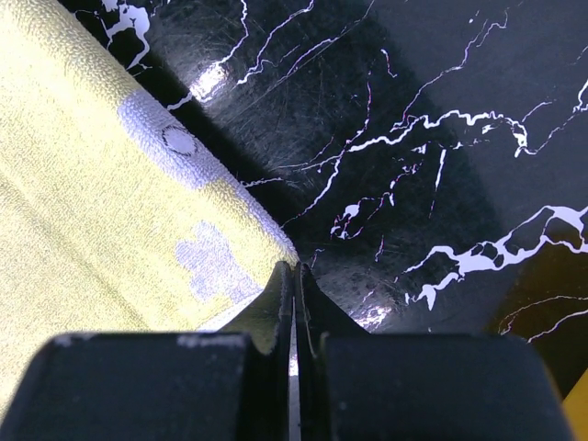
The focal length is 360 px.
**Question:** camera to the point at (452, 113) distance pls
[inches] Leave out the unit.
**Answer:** 6.3

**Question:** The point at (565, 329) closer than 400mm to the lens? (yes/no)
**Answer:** yes

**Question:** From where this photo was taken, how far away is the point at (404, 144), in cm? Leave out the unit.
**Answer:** 16.4

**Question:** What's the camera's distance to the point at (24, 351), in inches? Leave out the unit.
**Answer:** 8.3

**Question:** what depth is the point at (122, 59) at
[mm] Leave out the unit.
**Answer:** 170

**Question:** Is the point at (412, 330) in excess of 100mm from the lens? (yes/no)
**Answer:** yes

